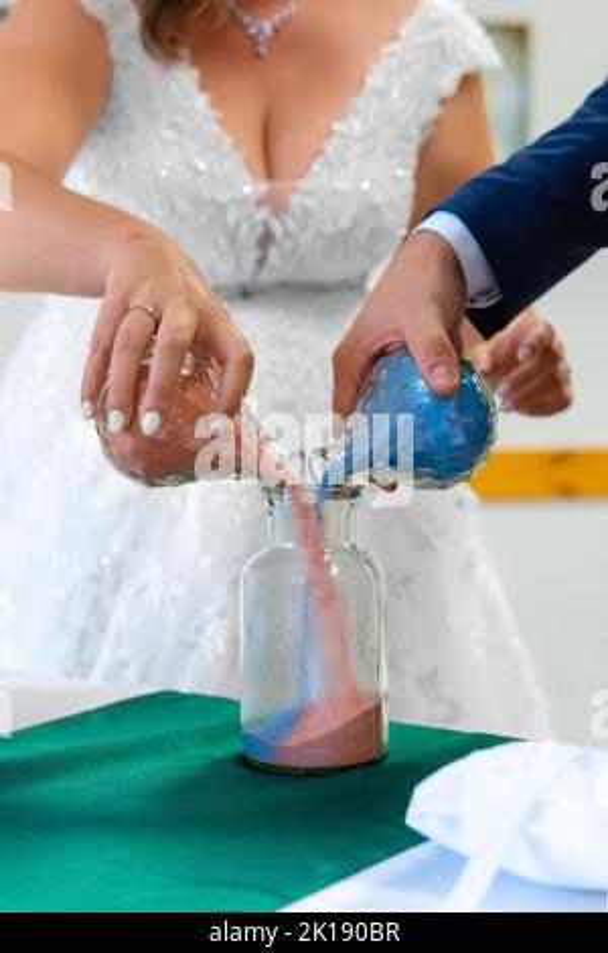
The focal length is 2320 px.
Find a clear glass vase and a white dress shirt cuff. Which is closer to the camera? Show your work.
Clear glass vase: at (313, 637), depth ≈ 139.2 cm
White dress shirt cuff: at (467, 258), depth ≈ 166.8 cm
Comparison: 139.2 < 166.8
Closer to the camera: clear glass vase
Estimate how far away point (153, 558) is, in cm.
212.0
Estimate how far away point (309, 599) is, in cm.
139.5
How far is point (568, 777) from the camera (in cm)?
122.7
